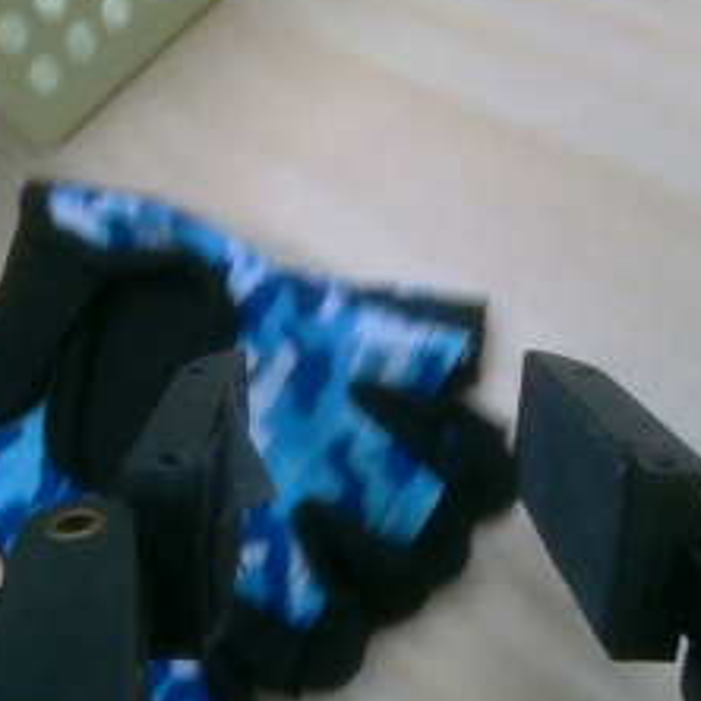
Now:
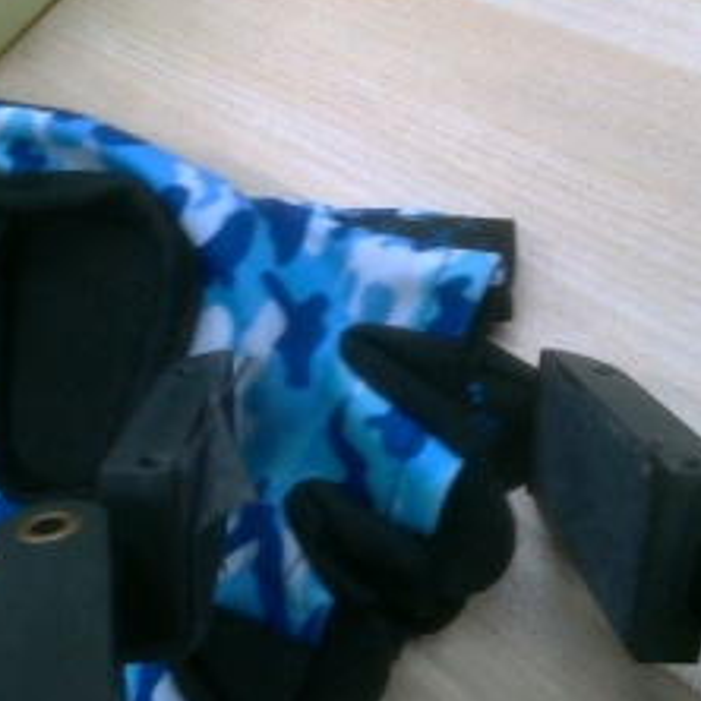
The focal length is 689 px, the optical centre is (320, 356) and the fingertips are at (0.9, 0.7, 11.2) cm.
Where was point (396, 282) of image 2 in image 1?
[391, 345]
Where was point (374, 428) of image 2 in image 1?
[377, 455]
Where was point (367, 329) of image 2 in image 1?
[367, 383]
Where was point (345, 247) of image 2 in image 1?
[354, 312]
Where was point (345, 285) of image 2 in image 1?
[351, 343]
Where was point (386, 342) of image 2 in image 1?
[380, 392]
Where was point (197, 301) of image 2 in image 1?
[231, 345]
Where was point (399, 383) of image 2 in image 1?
[398, 419]
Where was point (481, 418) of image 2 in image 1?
[454, 457]
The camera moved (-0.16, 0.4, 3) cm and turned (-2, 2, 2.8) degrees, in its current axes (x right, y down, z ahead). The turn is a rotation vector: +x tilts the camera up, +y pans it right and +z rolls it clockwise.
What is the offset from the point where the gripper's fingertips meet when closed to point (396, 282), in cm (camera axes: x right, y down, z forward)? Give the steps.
In image 1: (391, 345)
Lens distortion: small
Corrected for the turn = (391, 345) rotated by (2, -2, -2.8) degrees = (366, 318)
Parallax in y = 318 − 282 = 36 px
Pixels from centre = 318 − 356 = -38 px
Depth = (focal length × move down − pixels from centre × move ahead) ÷ parallax = (689 × 0.4 − (-38) × 3) ÷ 36 = (275.6 − (-114)) ÷ 36 = 389.6 ÷ 36 = 10.8 cm
Right of the camera = (x − centre x) × depth ÷ focal length = (396 − 320) × 10.8 ÷ 689 = 1.2 cm
Down from the camera = (y − centre y) × depth ÷ focal length = (282 − 356) × 10.8 ÷ 689 = -1.2 cm
Offset = (right, down, depth) − fingertips = (1.2, -1.2, 10.8) − (0.9, 0.7, 11.2) = (0.3, -1.9, -0.4) cm
Between the fingers? no
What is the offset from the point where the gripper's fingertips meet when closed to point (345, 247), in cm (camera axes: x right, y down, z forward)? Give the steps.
In image 1: (354, 312)
Lens distortion: small
Corrected for the turn = (354, 312) rotated by (2, -2, -2.8) degrees = (327, 287)
Parallax in y = 287 − 247 = 40 px
Pixels from centre = 287 − 356 = -69 px
Depth = (focal length × move down − pixels from centre × move ahead) ÷ parallax = (689 × 0.4 − (-69) × 3) ÷ 40 = (275.6 − (-207)) ÷ 40 = 482.6 ÷ 40 = 12.1 cm
Right of the camera = (x − centre x) × depth ÷ focal length = (345 − 320) × 12.1 ÷ 689 = 0.4 cm
Down from the camera = (y − centre y) × depth ÷ focal length = (247 − 356) × 12.1 ÷ 689 = -1.9 cm
Offset = (right, down, depth) − fingertips = (0.4, -1.9, 12.1) − (0.9, 0.7, 11.2) = (-0.5, -2.6, 0.9) cm
Between the fingers? no
